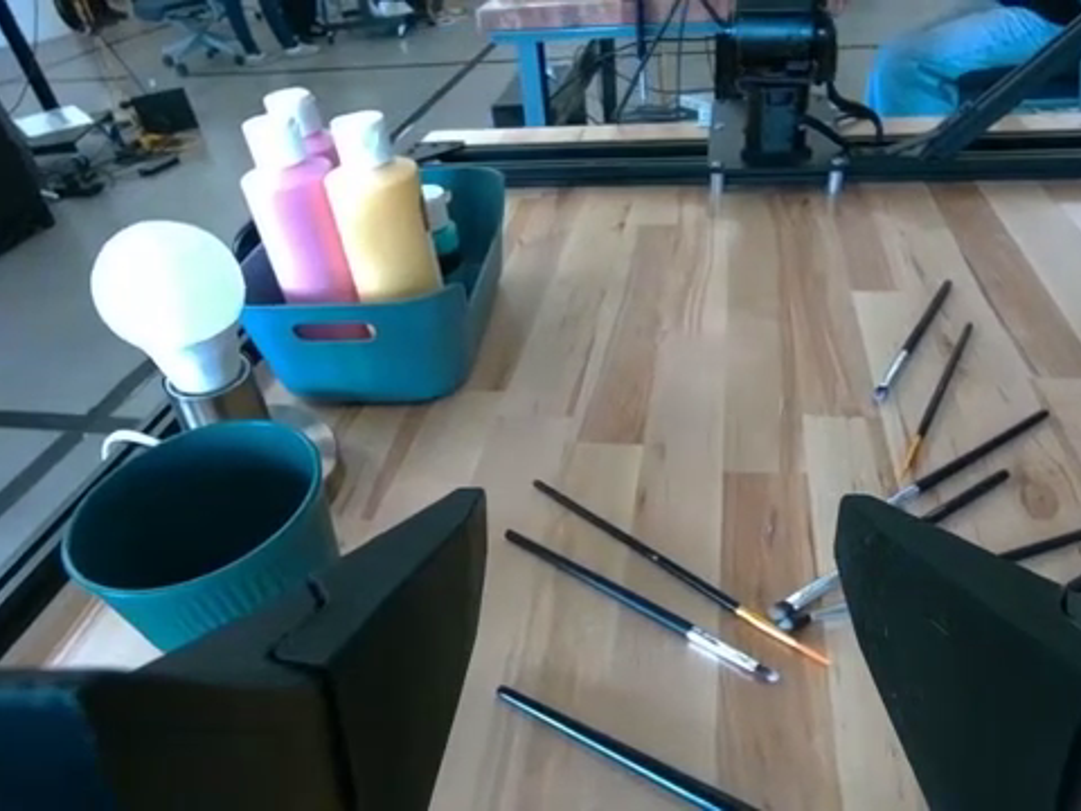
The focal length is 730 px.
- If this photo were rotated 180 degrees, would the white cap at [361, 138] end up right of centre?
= yes
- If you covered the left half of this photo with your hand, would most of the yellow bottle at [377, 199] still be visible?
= no
